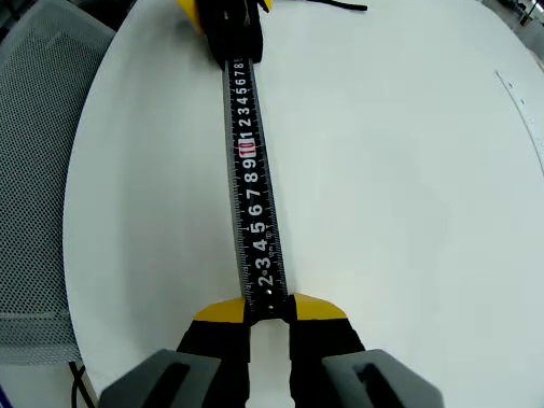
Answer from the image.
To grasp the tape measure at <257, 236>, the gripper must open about 2.3 cm.
